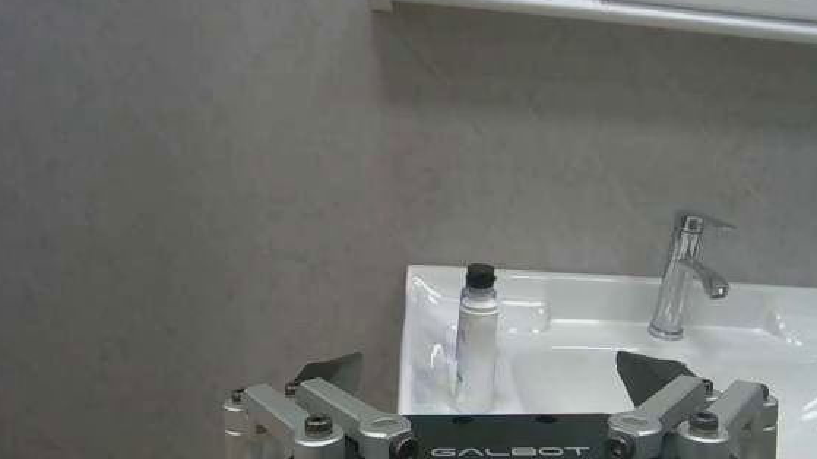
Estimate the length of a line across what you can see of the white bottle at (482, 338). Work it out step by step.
Physical size ~ 4.0 cm
Opposite edges: (457, 338), (496, 339)
Apparent size = sqrt((496 - 457)**2 + (339 - 338)**2) = 39 px
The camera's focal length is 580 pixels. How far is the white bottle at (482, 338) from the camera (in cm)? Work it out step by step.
Distance from the camera = focal length * physical size / apparent size = 580 * 4.0 / 39 = 59.5 cm
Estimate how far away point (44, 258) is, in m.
0.84
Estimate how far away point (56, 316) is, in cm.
86.2
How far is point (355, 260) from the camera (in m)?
0.88
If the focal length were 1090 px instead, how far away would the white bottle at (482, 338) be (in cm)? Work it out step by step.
Distance from the camera = focal length * physical size / apparent size = 1090 * 4.0 / 39 = 111.8 cm
